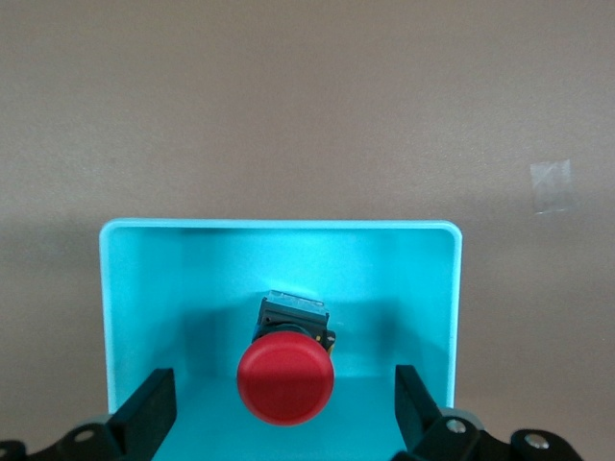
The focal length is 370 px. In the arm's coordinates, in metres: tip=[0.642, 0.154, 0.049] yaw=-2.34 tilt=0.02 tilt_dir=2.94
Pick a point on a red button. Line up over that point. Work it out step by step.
Red button: pixel (284, 372)
Going straight down, the gripper lands at: (287, 375)
Error right in the picture ~ 0.001 m
Error up in the picture ~ 0.011 m
Picture right, in the arm's axes = (cos(yaw), sin(yaw)) = (cos(-2.34), sin(-2.34)) = (-0.696, -0.718)
Picture up, in the arm's axes = (-sin(yaw), cos(yaw)) = (0.718, -0.696)
Move = error right * picture right + error up * picture up = 0.001 * (-0.696, -0.718) + 0.011 * (0.718, -0.696) = (0.007, -0.008) m
Target = tip + move = (0.642, 0.154) + (0.007, -0.008) = (0.649, 0.146) m
Length of the move = sqrt(0.007**2 + (-0.008)**2) = 0.011 m
Lined up already (within 0.02 m)? 0.011 < 0.02, so yes
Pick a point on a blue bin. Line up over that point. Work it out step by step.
Blue bin: pixel (186, 282)
Going straight down, the gripper lands at: (287, 375)
Error right in the picture ~ -0.062 m
Error up in the picture ~ 0.029 m
Picture right, in the arm's axes = (cos(yaw), sin(yaw)) = (cos(-2.34), sin(-2.34)) = (-0.696, -0.718)
Picture up, in the arm's axes = (-sin(yaw), cos(yaw)) = (0.718, -0.696)
Move = error right * picture right + error up * picture up = -0.062 * (-0.696, -0.718) + 0.029 * (0.718, -0.696) = (0.064, 0.024) m
Target = tip + move = (0.642, 0.154) + (0.064, 0.024) = (0.706, 0.178) m
Length of the move = sqrt(0.064**2 + 0.024**2) = 0.068 m
Lined up already (within 0.02 m)? 0.068 >= 0.02, so no
